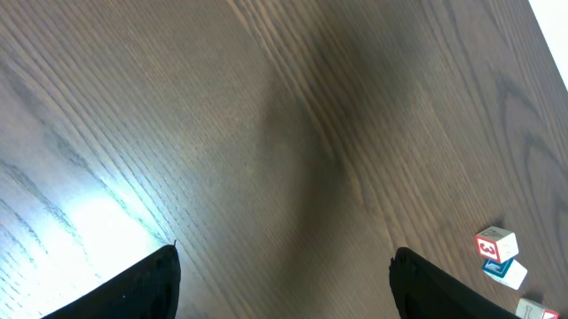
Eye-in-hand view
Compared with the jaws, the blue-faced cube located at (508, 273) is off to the right.
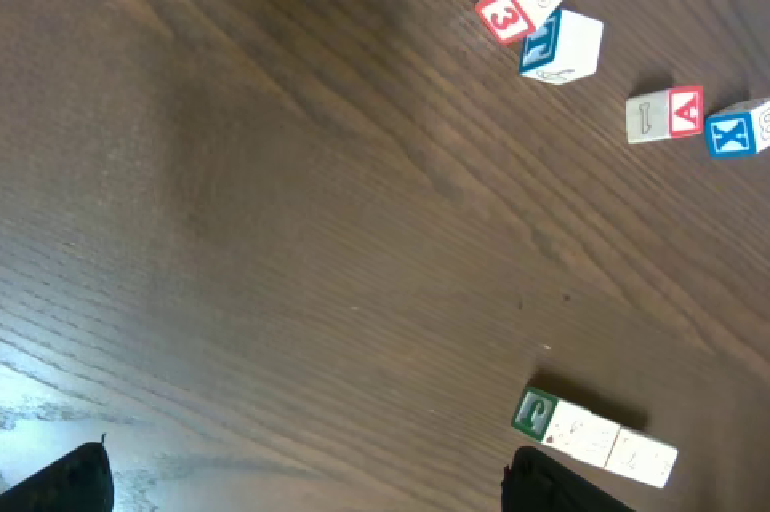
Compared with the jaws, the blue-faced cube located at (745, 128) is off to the right.
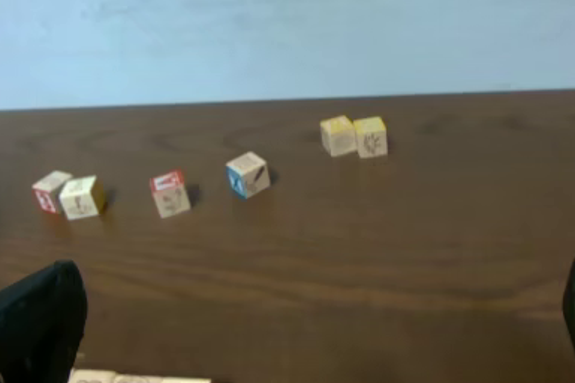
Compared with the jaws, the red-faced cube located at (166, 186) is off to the left.
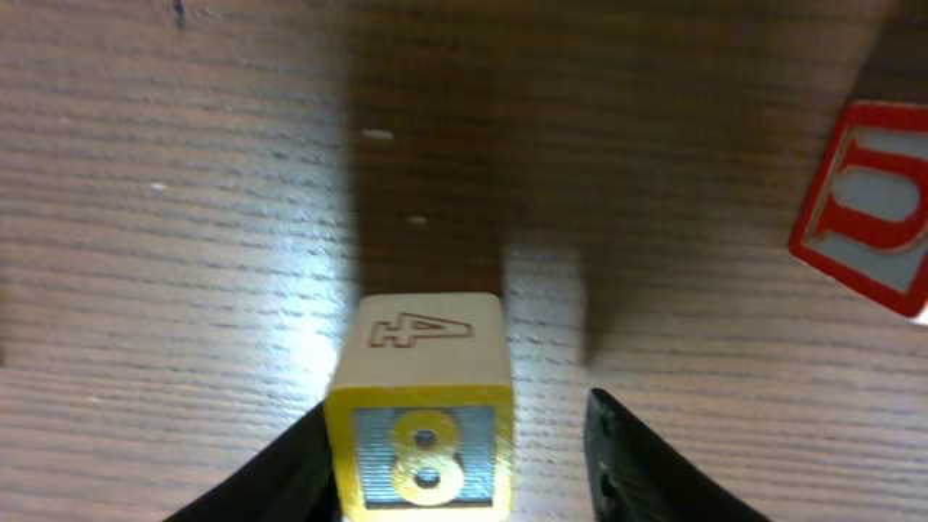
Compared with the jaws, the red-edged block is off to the right.
